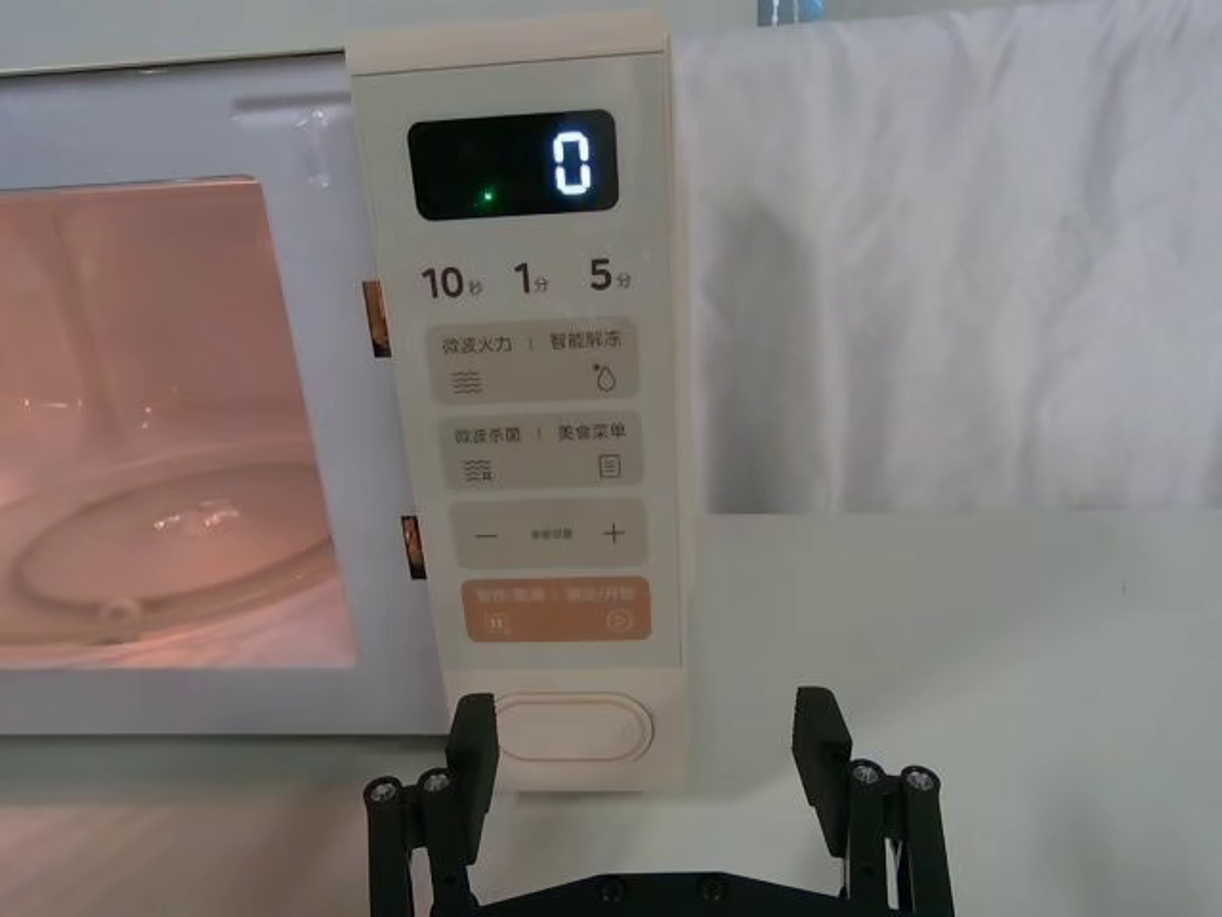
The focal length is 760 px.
Q1. For a two-finger grasp, how wide is the digital display, in centimeters?
A1. The true width of the digital display is 2.3 centimeters.

Q2. Okay, and how long is the digital display, in centimeters?
A2. The length of the digital display is about 5.2 centimeters.

Q3. Please report the distance between the lens and the digital display. Report lengths in centimeters.
A3. The estimated depth of the digital display from the camera is 19.0 centimeters.

